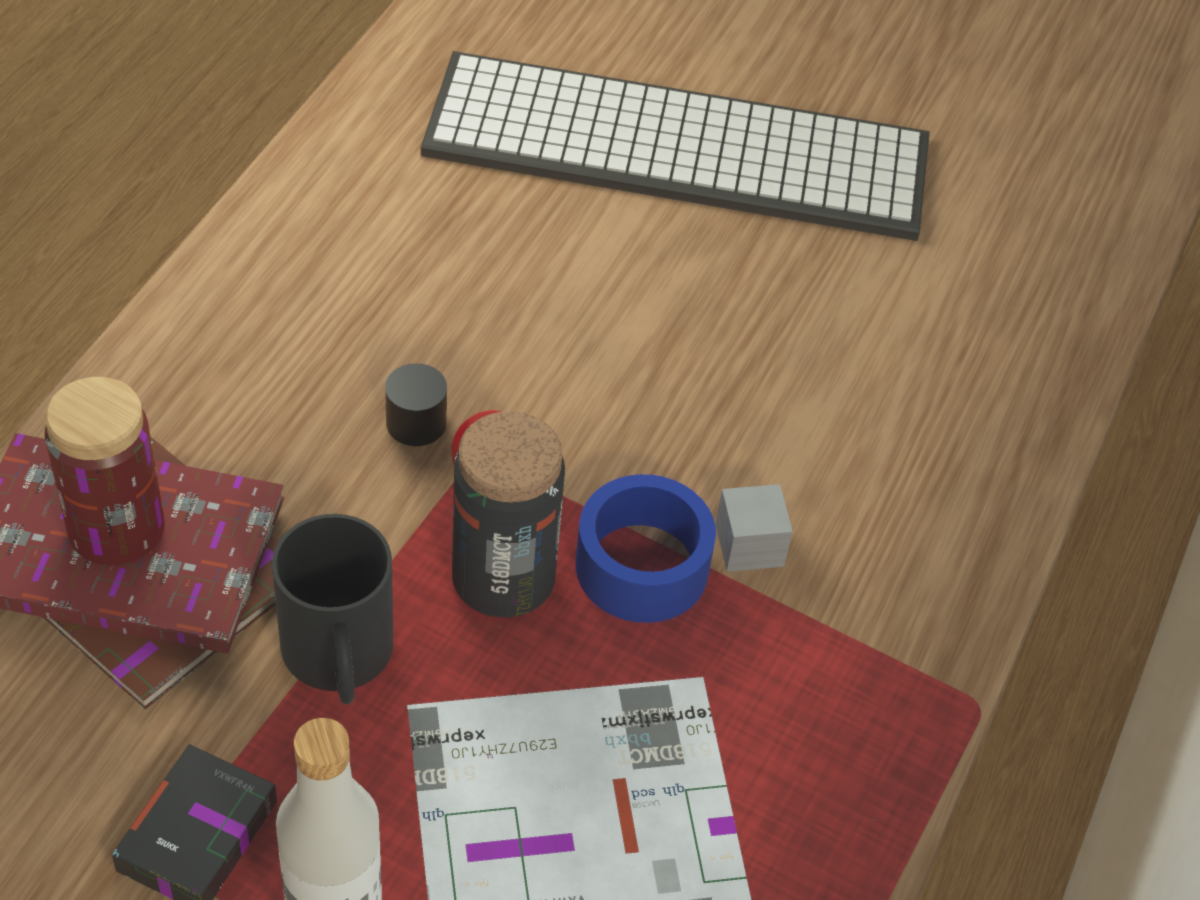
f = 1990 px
I need to know: is the bottle @ (328, 822) nearer the camera than the spot at (578, 749) is? yes
The keyboard @ (680, 145) vs the jar @ (104, 470): is the first one farther from the camera? yes
I wonder if the spot at (1, 440) is further away from the camera than the cylinder @ (416, 404). yes
